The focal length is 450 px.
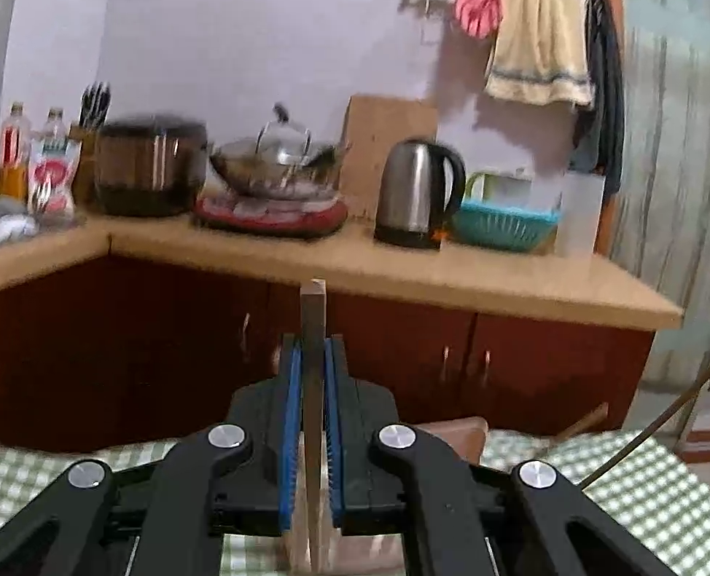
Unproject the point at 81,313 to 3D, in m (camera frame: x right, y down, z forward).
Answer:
(-0.531, 0.062, 0.765)

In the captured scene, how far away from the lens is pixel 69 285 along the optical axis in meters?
0.72

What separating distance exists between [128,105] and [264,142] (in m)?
0.80

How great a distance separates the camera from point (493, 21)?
99.6 centimetres

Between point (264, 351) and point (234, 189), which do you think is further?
point (234, 189)

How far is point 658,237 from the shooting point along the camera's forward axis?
55.40 inches

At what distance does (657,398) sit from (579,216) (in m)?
1.13

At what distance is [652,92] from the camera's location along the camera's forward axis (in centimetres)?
127.4

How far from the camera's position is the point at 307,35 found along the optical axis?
3.858 ft

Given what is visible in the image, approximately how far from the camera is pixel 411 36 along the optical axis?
1.14 m

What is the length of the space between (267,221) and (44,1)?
43.17 inches

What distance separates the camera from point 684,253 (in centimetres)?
140.0

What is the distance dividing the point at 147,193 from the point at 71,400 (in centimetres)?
48.7

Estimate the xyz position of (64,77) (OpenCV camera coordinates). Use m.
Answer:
(-0.963, -0.685, 1.147)

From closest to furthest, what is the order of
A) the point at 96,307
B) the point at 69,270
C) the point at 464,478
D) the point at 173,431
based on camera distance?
the point at 464,478 < the point at 69,270 < the point at 96,307 < the point at 173,431

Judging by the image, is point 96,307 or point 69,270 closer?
point 69,270

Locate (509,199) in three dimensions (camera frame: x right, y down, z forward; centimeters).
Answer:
(37.8, -20.6, 103.6)

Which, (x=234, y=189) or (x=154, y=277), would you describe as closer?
(x=154, y=277)

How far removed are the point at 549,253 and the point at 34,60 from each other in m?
1.61

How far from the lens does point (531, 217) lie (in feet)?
3.10

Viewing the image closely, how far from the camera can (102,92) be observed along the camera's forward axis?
977mm

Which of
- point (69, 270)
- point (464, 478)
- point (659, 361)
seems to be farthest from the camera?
point (659, 361)

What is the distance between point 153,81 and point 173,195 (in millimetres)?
613
